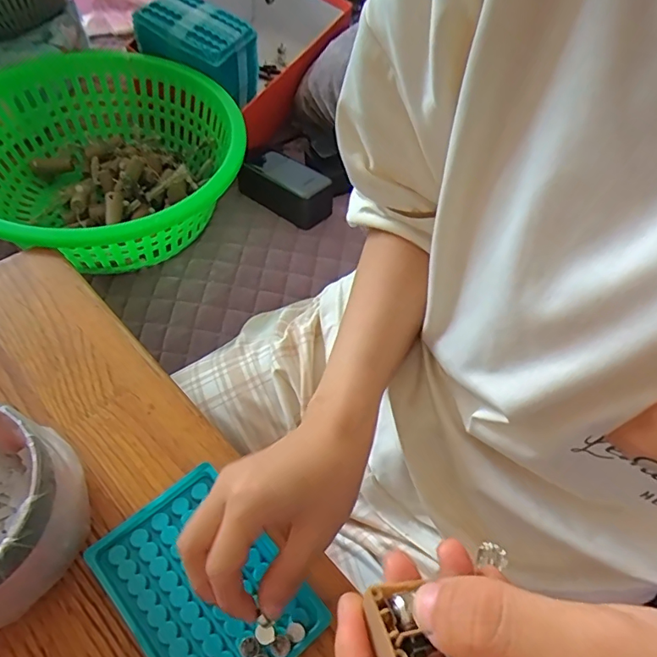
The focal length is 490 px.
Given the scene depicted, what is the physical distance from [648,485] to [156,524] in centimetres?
28.6

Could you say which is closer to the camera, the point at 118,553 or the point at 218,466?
the point at 118,553

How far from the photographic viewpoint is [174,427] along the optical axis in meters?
0.358

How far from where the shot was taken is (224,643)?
0.897 ft

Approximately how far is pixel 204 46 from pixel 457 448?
55.2cm

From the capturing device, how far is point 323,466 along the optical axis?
0.254m

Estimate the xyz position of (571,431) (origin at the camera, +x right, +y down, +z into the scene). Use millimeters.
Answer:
(121, 52, 246)

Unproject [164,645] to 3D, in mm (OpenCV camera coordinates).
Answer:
(-95, 185, 270)

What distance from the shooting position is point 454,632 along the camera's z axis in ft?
0.391

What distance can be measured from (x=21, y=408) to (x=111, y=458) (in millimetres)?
83

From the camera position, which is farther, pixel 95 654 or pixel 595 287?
pixel 95 654

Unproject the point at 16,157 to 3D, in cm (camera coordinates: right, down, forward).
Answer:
(-39.9, -21.7, 62.2)

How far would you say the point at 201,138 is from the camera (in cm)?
64.3

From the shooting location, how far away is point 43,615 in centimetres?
27.7

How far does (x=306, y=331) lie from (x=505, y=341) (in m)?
0.210

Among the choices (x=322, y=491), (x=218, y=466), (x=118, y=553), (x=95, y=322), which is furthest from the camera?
(x=95, y=322)

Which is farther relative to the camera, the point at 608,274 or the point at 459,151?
the point at 459,151

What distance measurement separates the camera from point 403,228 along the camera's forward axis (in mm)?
343

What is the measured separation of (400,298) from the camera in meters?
0.320

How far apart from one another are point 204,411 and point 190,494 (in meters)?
0.093

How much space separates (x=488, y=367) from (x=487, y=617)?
16.0 cm

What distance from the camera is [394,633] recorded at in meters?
0.130

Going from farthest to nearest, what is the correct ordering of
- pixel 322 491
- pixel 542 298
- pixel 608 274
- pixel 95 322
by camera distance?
1. pixel 95 322
2. pixel 322 491
3. pixel 542 298
4. pixel 608 274
